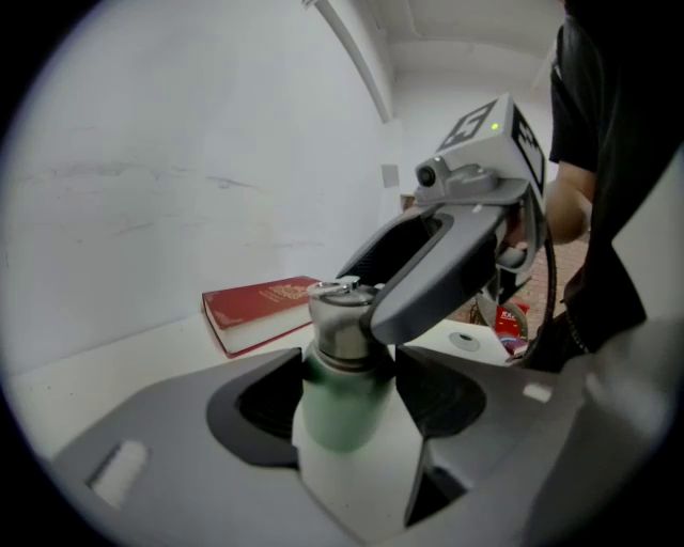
Q: please estimate depth for point (395,143)
Reply in plain English.
A: Maybe 129.9 centimeters.
Q: How much distance separates the camera from point (222,229)? Reply in plain English.
A: Its depth is about 30.6 centimeters.
Q: From the camera, how far is the pale green bottle at (339,404)? Reply in plain English.
A: Close to 9.1 centimeters.
Q: Based on this photo, what's the distance between point (321,356) and the pale green bottle at (339,404)? Reply in plain English.
A: Just about 3.7 centimeters.
Q: Point (313,235): more than 30 centimeters from the lens or not? (yes/no)
A: Yes
Q: From where the camera stands, is point (321,356) or point (285,298) closer? Reply in plain English.
A: Point (321,356) is in front.
Q: Quick one: depth of point (262,246)? Reply in plain English.
A: 41.2 centimeters.
